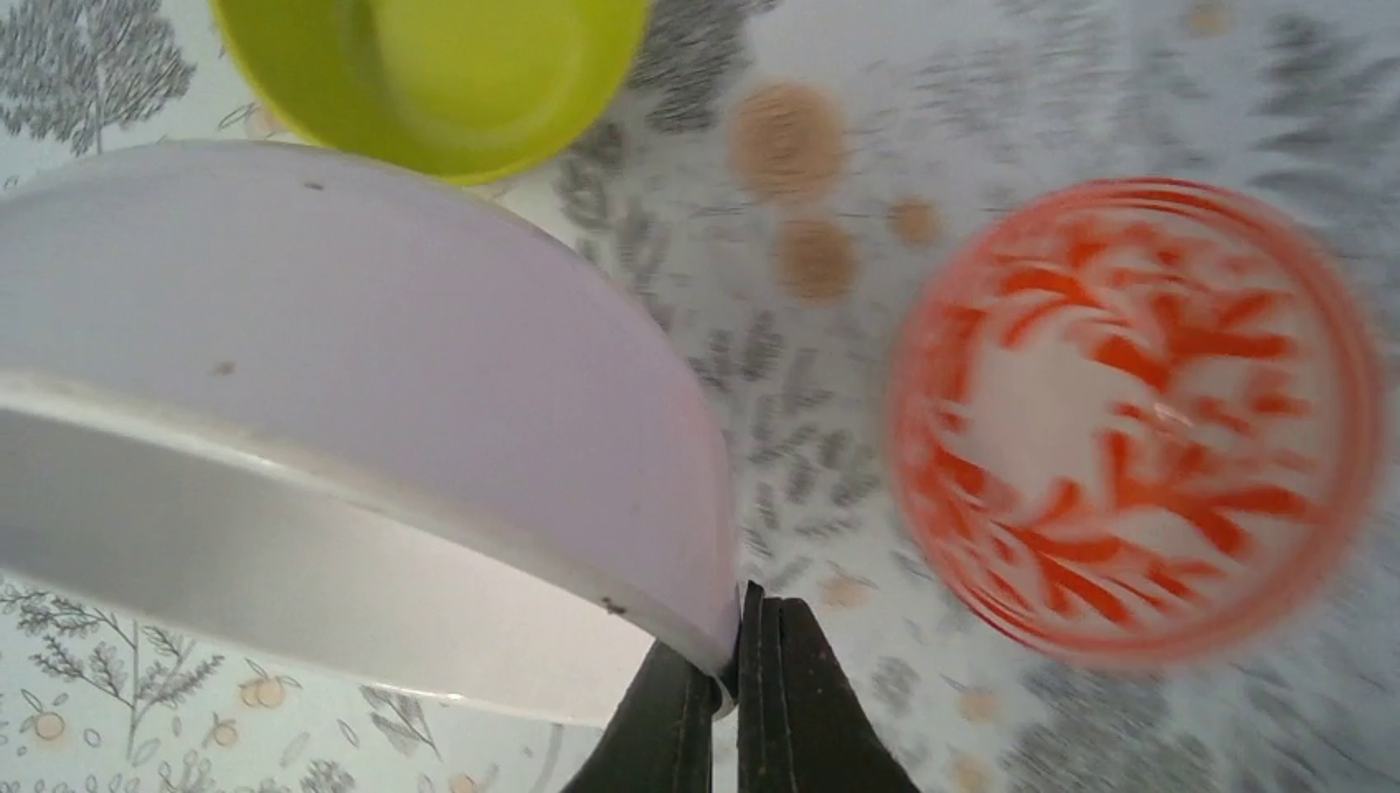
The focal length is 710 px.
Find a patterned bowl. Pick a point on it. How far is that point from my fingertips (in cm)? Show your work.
Where the fingertips would meet: pixel (717, 655), depth ≈ 9.5 cm
Patterned bowl: pixel (1135, 428), depth ≈ 20.5 cm
Ahead = object depth − fingertip depth = 20.5 − 9.5 = 11.0 cm
Right of the fingertips ≈ 12.4 cm
Down from the fingertips ≈ -2.6 cm
Distance = √(ahead² + right² + down²) = √(11.0² + 12.4² + (-2.6)²) = 16.8 cm
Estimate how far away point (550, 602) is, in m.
0.151
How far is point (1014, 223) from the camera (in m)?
0.170
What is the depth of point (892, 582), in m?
0.258
